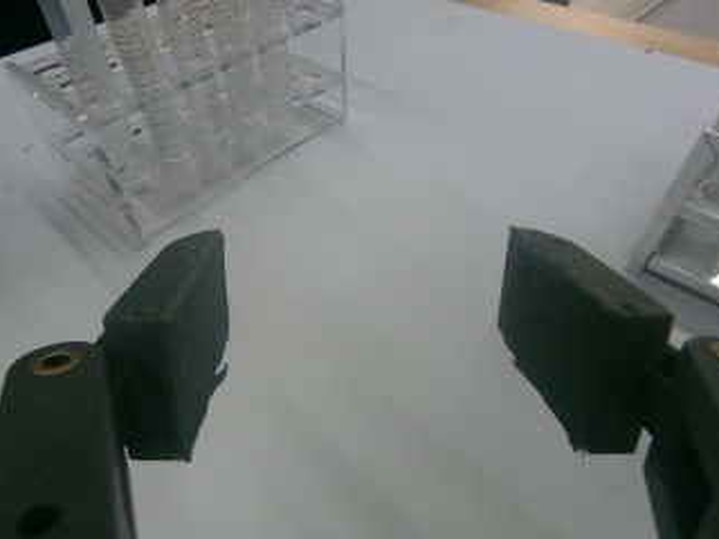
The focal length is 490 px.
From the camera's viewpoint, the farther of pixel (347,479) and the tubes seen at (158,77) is the tubes seen at (158,77).
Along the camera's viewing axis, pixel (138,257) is 235 mm out.
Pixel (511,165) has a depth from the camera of 282 mm.
